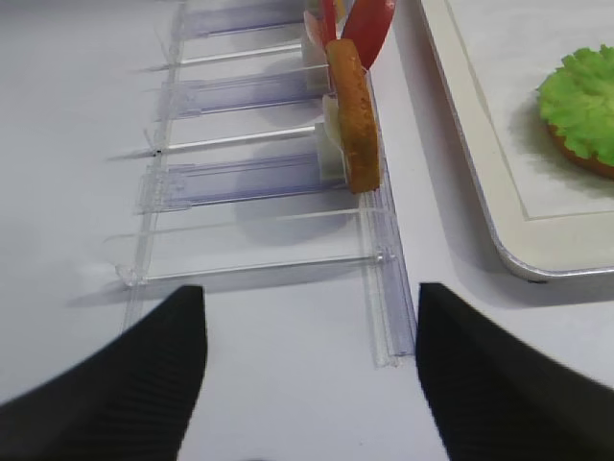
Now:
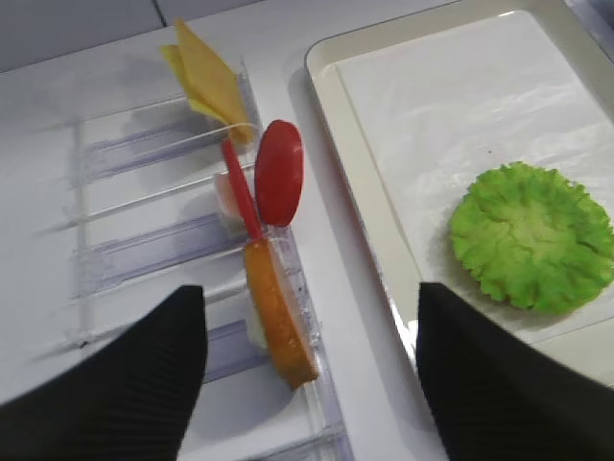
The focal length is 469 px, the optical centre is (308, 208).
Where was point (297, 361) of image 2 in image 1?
[368, 131]
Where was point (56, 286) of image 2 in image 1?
[139, 110]
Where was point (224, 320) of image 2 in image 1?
[290, 154]
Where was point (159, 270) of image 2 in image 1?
[236, 109]
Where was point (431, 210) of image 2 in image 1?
[517, 89]
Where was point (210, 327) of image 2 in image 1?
[278, 155]
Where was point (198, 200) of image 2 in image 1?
[282, 61]
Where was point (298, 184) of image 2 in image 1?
[390, 20]
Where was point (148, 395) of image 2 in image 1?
on the gripper
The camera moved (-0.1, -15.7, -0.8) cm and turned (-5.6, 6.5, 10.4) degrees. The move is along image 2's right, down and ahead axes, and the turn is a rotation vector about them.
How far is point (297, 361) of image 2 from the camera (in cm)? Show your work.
In image 1: (368, 131)
Lens distortion: small
With the camera's turn undone = (368, 131) rotated by (5.6, -6.5, -10.4) degrees = (296, 79)
Shift in y = 79 − 361 = -282 px
Pixels from centre = 79 − 208 = -129 px
Depth = (focal length × move down − pixels from centre × move ahead) / shift = (469 × (-15.7) − (-129) × (-0.8)) / (-282) = (-7363.3 − 103.2) / (-282) = -7466.5 / (-282) = 26.5 cm
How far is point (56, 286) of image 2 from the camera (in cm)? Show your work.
In image 1: (139, 110)
Lens distortion: small
With the camera's turn undone = (139, 110) rotated by (5.6, -6.5, -10.4) degrees = (51, 95)
Shift in y = 95 − 286 = -191 px
Pixels from centre = 95 − 208 = -113 px
Depth = (focal length × move down − pixels from centre × move ahead) / shift = (469 × (-15.7) − (-113) × (-0.8)) / (-191) = (-7363.3 − 90.4) / (-191) = -7453.7 / (-191) = 39.0 cm
